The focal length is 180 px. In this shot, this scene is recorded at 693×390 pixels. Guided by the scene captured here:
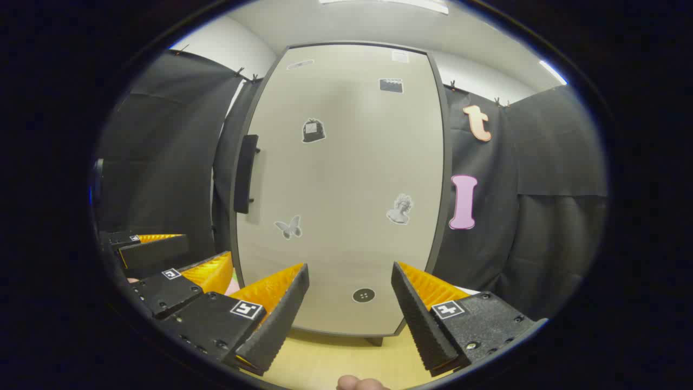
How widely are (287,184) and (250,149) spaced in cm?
9.0

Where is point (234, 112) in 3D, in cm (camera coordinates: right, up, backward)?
(-79.0, 82.8, -93.6)

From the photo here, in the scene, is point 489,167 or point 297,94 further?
point 489,167

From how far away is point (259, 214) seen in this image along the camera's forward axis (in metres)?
0.247

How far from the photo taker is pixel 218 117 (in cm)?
84.7

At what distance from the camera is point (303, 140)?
22.9 centimetres

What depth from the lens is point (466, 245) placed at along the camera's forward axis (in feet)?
2.331

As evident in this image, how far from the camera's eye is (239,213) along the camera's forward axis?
250 millimetres

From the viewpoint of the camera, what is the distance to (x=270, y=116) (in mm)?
228

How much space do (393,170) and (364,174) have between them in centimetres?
4.1

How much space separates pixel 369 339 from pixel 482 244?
0.761m

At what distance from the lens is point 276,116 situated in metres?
0.227

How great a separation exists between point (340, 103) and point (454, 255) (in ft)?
2.816

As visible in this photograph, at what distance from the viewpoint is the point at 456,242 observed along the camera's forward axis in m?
0.720

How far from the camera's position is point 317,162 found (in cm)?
23.2

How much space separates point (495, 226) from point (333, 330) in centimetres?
93.0

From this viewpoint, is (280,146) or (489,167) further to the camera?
(489,167)

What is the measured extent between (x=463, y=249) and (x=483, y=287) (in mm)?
365

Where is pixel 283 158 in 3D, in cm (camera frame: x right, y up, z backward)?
(-8.3, 8.6, -23.4)

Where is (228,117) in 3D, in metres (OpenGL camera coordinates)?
(-0.835, 0.794, -0.943)
